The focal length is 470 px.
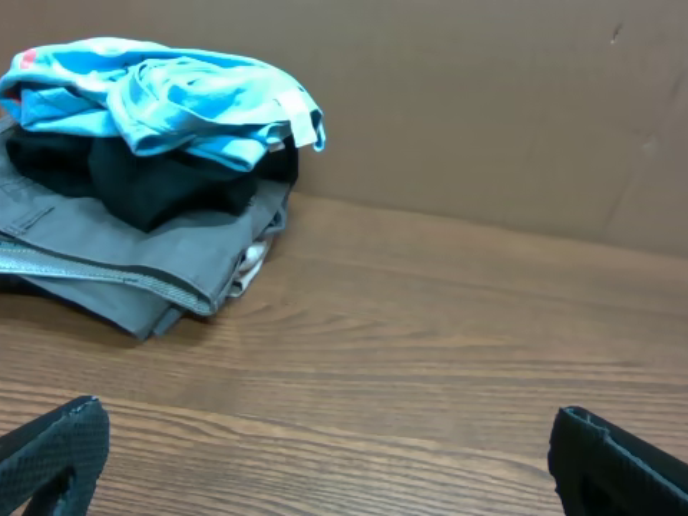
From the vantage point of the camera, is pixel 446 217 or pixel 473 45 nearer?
pixel 473 45

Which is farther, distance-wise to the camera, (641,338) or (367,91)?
(367,91)

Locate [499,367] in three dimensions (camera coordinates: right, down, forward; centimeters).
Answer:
(12.7, 9.0, 38.3)

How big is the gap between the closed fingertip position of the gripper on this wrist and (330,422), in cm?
22.3

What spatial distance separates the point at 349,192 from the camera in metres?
0.62

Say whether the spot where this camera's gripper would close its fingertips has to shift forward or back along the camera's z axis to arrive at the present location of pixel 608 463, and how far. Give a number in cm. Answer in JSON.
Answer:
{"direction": "back", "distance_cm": 1.8}

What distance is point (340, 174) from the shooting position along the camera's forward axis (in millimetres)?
610

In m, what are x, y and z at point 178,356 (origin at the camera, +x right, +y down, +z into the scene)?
(-0.119, 0.071, 0.332)

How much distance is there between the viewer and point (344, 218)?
577mm

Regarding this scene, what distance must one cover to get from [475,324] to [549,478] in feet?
0.51

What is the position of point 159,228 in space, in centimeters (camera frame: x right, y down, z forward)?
(-13.3, -2.1, 33.1)

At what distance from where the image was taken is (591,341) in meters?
0.44

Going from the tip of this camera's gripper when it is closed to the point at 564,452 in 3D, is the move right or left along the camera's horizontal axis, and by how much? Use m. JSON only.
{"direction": "right", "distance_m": 0.046}

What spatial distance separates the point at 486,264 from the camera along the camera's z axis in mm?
534

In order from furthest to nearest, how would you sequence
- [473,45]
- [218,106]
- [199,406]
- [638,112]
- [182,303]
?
1. [638,112]
2. [473,45]
3. [218,106]
4. [182,303]
5. [199,406]

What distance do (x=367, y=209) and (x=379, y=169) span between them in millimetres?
54

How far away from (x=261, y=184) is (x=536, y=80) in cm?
35.7

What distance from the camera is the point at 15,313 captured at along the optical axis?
1.112 ft

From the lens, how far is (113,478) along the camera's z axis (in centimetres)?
24.7

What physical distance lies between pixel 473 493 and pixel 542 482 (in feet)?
0.17

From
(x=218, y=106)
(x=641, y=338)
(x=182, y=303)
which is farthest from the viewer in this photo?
(x=641, y=338)

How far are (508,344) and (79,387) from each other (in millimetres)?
336

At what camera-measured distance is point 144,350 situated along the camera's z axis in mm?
330

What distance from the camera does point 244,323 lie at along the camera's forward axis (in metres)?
0.38

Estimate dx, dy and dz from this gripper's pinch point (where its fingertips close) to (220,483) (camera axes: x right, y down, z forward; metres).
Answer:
(-0.066, 0.091, 0.160)

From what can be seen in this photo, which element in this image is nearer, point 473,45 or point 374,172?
point 473,45

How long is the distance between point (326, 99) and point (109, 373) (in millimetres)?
393
